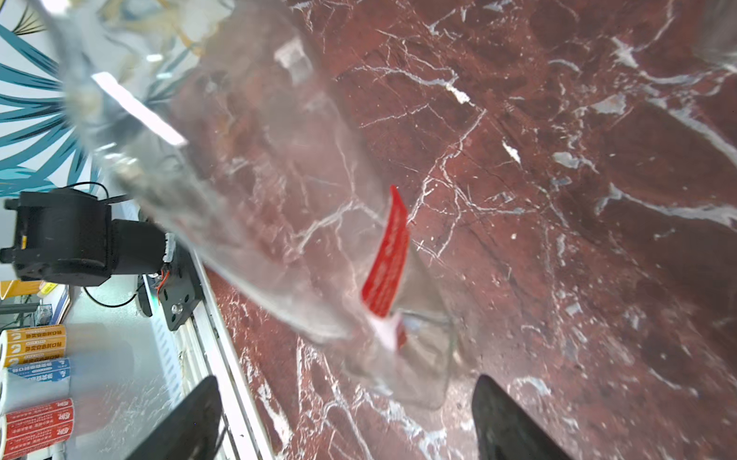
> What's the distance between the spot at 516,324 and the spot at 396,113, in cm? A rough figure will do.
16
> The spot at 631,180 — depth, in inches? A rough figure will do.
7
